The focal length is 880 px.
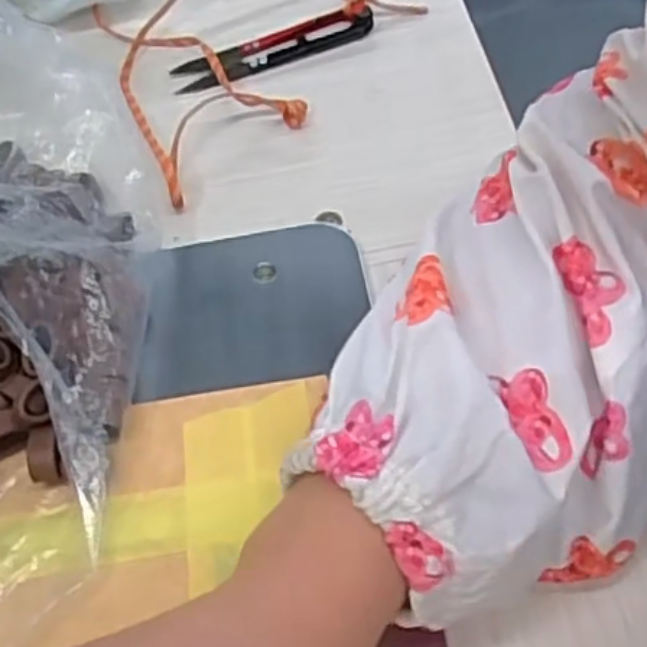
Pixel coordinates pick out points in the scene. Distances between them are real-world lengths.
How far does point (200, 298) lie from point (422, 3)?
0.21 meters

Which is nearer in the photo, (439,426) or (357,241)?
(439,426)

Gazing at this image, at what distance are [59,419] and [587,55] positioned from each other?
5.942 ft

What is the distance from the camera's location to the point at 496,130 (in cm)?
39.7

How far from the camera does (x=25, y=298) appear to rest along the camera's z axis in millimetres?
316

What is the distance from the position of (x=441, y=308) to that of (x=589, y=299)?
42mm

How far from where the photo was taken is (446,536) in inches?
8.91

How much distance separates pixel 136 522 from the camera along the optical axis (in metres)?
0.29

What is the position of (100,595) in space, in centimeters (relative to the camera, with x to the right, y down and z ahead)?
(-7.0, 8.5, 27.8)

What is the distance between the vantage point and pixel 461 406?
230mm

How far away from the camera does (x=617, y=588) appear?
10.67 inches

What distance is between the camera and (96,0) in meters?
0.47

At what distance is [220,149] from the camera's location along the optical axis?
41.1 cm

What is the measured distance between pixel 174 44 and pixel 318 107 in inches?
3.93

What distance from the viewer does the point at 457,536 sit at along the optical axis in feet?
0.75

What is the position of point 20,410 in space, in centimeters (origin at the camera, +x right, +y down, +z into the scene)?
(-10.5, 3.0, 30.6)

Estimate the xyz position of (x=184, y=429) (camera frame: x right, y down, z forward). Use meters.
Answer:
(-0.050, 0.037, 0.314)

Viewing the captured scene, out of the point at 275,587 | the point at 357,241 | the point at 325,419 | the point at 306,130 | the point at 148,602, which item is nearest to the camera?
the point at 275,587

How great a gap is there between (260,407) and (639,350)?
131 millimetres

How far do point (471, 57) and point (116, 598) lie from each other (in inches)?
11.59

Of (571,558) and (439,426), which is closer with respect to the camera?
(439,426)

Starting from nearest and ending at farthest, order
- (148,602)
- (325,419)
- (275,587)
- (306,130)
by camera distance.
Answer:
1. (275,587)
2. (325,419)
3. (148,602)
4. (306,130)
